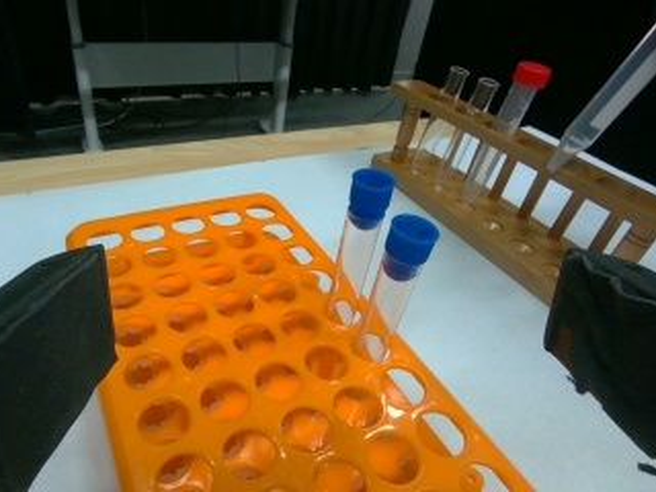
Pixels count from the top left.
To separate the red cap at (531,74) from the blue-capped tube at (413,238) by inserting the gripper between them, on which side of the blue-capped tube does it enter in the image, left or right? Right.
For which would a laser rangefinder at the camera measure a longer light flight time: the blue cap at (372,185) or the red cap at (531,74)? The red cap.
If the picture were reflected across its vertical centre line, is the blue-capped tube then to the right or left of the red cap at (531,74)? Right.
